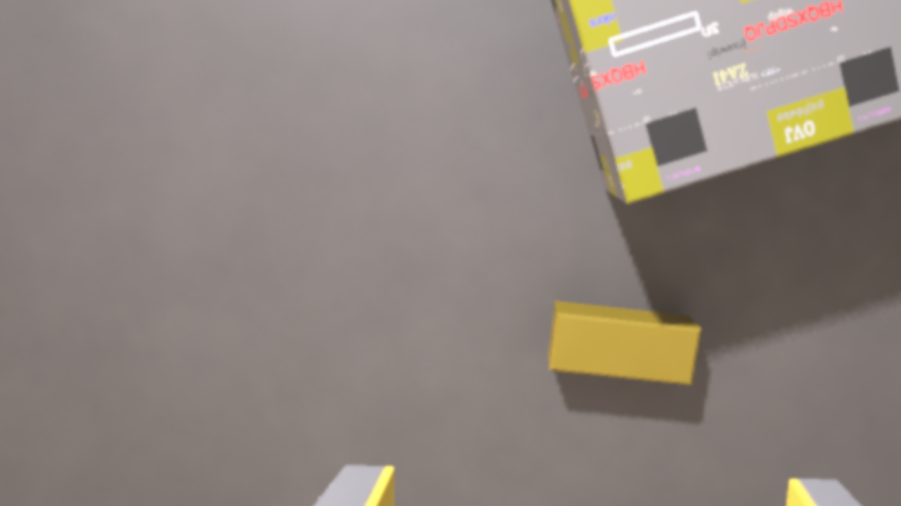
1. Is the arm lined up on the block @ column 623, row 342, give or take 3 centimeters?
yep
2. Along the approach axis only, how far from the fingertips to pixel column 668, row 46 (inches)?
2.9 inches
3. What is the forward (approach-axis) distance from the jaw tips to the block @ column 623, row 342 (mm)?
115 millimeters
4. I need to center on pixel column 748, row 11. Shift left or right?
right
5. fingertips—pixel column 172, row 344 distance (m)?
0.205 meters
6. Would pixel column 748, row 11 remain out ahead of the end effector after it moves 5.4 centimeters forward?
yep
